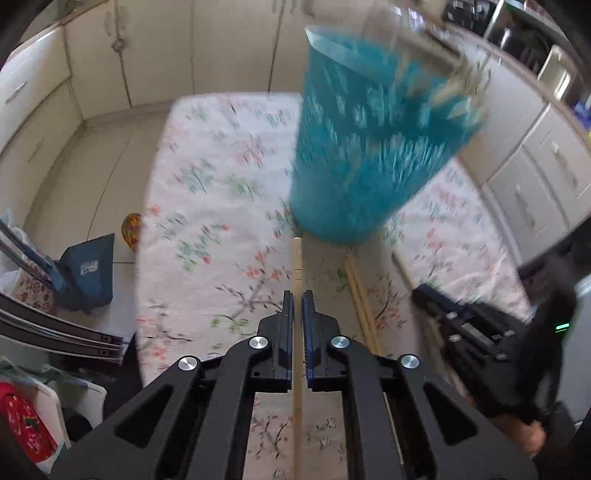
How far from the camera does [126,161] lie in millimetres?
729

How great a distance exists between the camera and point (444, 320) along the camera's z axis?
154 millimetres

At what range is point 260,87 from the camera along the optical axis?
0.896 meters

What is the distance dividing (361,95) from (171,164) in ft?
0.711

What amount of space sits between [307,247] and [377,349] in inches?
4.38

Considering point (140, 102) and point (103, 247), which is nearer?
point (103, 247)

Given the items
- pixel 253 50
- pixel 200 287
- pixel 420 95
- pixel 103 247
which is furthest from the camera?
pixel 253 50

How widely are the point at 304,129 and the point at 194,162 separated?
0.148 metres

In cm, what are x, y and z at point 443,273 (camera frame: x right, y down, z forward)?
(17.3, 3.9, 22.0)

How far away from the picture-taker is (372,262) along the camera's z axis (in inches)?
8.33

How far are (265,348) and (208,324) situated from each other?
0.104m

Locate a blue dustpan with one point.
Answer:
(89, 270)

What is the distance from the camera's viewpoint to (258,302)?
17.4 cm

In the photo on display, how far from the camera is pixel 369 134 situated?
102 millimetres

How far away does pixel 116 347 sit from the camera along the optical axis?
406 millimetres

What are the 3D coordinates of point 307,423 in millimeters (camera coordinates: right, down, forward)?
(10, 139, 130)

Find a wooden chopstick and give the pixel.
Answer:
(296, 259)

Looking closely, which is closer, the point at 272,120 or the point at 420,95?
the point at 420,95

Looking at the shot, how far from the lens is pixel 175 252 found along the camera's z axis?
178 millimetres
